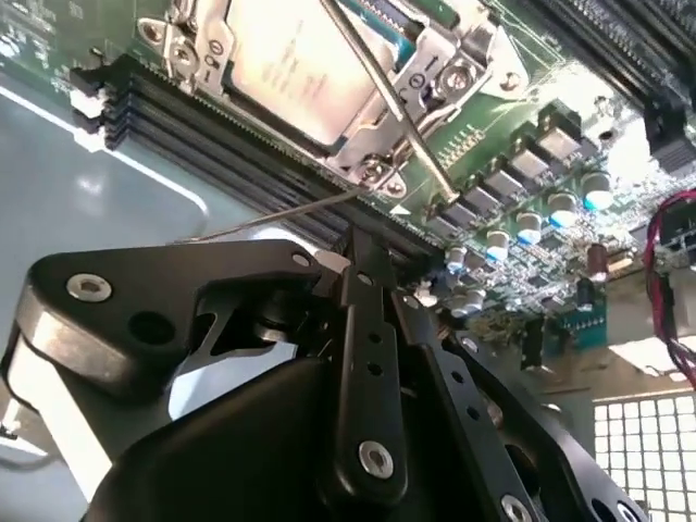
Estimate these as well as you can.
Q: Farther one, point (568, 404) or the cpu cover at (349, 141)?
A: point (568, 404)
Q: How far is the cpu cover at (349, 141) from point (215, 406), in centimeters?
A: 9.8 cm
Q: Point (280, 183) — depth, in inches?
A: 6.7 in
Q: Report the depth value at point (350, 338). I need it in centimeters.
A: 8.6 cm
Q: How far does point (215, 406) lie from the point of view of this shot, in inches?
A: 2.6 in
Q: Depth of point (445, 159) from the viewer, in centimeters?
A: 14.2 cm
